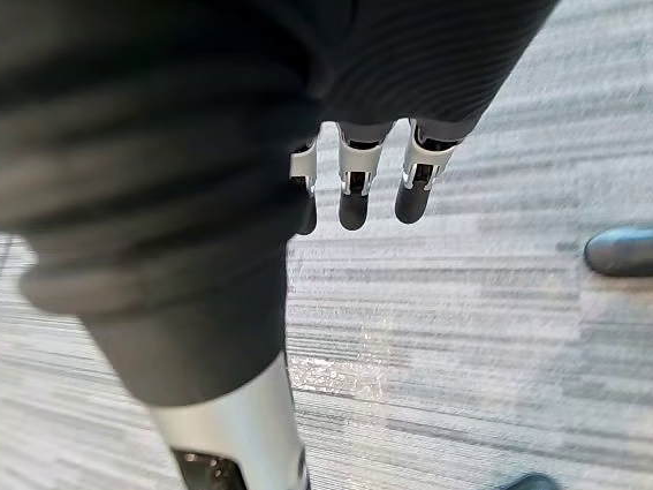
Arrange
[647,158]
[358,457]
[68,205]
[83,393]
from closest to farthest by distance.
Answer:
[68,205] < [647,158] < [358,457] < [83,393]

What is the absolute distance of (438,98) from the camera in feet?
0.30

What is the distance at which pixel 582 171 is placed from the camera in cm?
48.4

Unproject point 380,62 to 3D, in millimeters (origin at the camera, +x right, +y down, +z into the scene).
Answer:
(12, -39, 76)

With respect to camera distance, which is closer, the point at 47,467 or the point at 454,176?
the point at 454,176

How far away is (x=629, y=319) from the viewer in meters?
0.45

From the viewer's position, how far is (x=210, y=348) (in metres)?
0.06

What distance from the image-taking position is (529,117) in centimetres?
51.3

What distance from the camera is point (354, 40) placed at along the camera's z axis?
0.223 ft

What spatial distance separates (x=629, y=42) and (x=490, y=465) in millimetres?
616

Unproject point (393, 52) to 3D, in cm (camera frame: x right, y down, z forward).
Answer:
(1.4, -4.0, 7.3)

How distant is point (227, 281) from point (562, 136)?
0.58 m

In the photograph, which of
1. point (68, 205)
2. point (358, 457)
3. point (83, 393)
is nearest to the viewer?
point (68, 205)

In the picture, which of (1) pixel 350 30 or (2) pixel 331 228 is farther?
(2) pixel 331 228

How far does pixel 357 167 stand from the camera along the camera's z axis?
16.5cm

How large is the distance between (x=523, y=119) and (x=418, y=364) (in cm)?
39.7

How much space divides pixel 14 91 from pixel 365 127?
10.9 centimetres

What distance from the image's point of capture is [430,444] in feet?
1.71

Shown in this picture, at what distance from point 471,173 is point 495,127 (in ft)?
0.25

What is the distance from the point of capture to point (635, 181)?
1.513 feet

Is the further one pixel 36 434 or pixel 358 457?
pixel 36 434

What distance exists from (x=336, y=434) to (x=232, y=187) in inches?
24.29

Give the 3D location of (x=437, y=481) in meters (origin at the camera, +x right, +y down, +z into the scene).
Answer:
(0.165, 0.352, 0.512)
